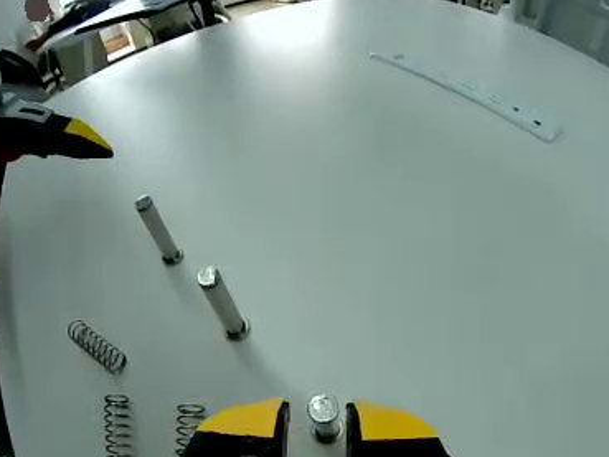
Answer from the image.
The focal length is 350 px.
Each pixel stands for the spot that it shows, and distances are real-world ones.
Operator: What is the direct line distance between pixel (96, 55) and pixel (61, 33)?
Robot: About 33.5 cm.
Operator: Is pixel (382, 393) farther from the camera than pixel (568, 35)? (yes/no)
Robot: No.
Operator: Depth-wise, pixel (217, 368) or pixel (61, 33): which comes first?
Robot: Pixel (217, 368) is closer.
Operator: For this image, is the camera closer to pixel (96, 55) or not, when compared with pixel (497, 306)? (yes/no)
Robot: No.
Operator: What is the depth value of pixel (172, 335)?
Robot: Looks like 20.2 cm.
